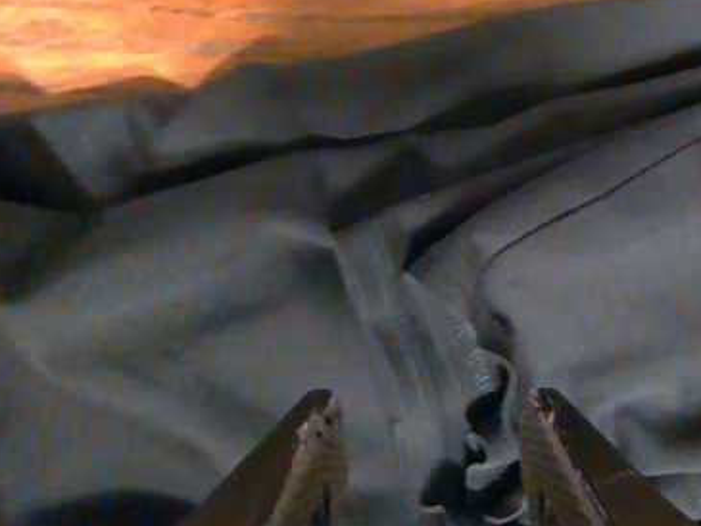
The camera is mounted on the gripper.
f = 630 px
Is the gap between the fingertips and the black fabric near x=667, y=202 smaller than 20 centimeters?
yes
